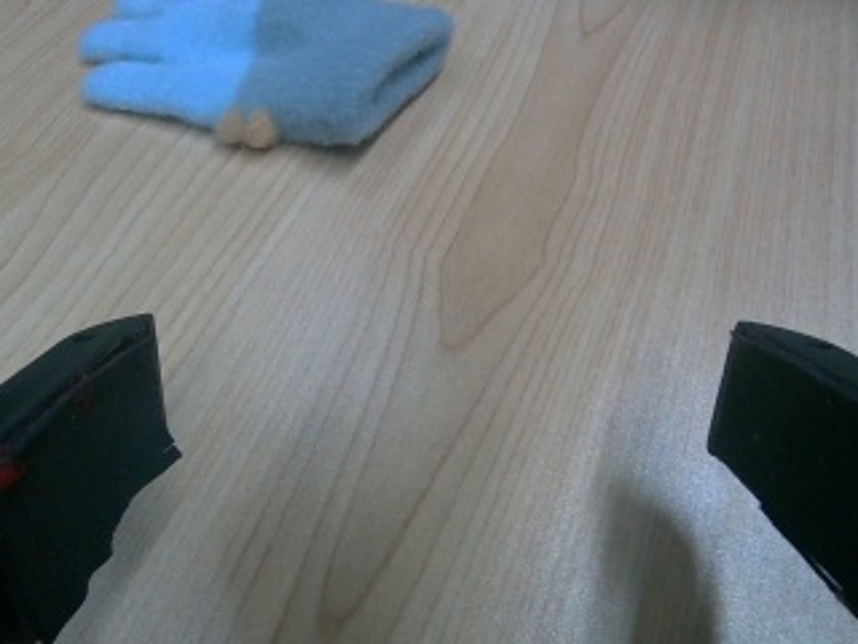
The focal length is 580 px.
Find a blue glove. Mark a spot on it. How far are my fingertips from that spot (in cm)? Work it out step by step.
Where the fingertips would meet: at (432, 361), depth ~ 11.4 cm
Blue glove: at (272, 71), depth ~ 16.8 cm
Forward = object depth - fingertip depth = 16.8 - 11.4 = 5.4 cm
Right of the fingertips ~ -4.2 cm
Down from the fingertips ~ -8.0 cm
Total distance = sqrt(forward**2 + right**2 + down**2) = sqrt(5.4**2 + (-4.2)**2 + (-8.0)**2) = 10.5 cm
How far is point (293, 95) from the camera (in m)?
0.16
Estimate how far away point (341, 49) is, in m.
0.16
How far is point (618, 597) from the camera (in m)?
0.10
